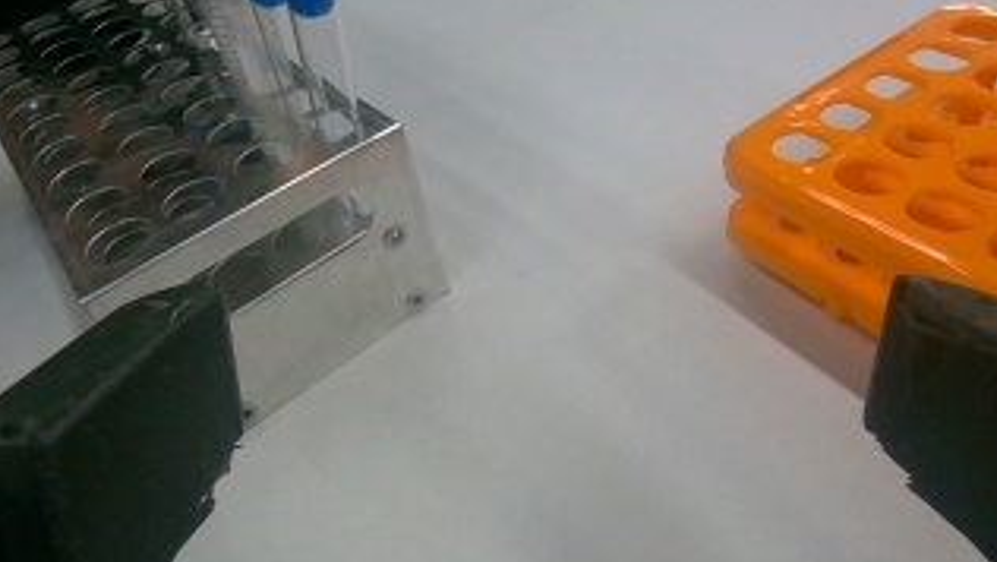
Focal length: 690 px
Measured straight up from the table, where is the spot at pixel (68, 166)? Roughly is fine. 7 cm
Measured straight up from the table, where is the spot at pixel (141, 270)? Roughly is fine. 7 cm
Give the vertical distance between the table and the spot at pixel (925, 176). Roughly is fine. 5 cm
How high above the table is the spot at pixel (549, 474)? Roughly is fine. 0 cm
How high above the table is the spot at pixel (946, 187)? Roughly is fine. 5 cm
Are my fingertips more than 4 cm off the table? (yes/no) yes
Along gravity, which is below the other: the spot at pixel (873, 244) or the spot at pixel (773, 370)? the spot at pixel (773, 370)
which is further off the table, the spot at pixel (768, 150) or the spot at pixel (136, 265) the spot at pixel (136, 265)
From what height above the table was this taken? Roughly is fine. 18 cm
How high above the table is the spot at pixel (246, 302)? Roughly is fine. 4 cm
